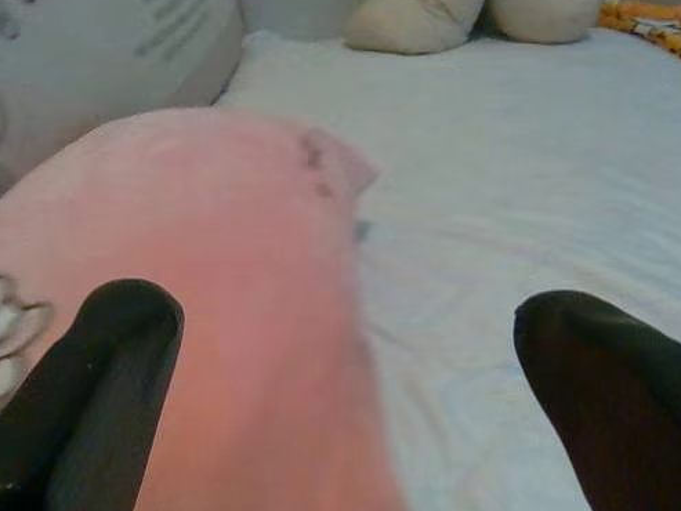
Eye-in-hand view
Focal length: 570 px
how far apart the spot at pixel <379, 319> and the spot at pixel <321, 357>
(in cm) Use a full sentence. In the real scene, the spot at pixel <379, 319> and the spot at pixel <321, 357> are separated by 19.6 centimeters, point to point.
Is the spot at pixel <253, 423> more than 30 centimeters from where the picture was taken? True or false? false
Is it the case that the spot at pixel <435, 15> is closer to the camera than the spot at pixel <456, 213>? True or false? false
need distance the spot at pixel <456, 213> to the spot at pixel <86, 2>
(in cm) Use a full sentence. The Euclidean distance from the spot at pixel <456, 213> to the spot at pixel <86, 2> measures 39.2 centimeters.
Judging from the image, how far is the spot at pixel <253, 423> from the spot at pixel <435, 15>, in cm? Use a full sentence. The distance from the spot at pixel <253, 423> to the spot at pixel <435, 15> is 101.0 centimeters.
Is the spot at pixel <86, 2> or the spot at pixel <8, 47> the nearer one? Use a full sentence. Between the spot at pixel <86, 2> and the spot at pixel <8, 47>, the lens is nearest to the spot at pixel <8, 47>.
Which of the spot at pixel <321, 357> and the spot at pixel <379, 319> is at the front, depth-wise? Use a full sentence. Looking at the spot at pixel <321, 357> and the spot at pixel <379, 319>, the camera sits closer to the spot at pixel <321, 357>.
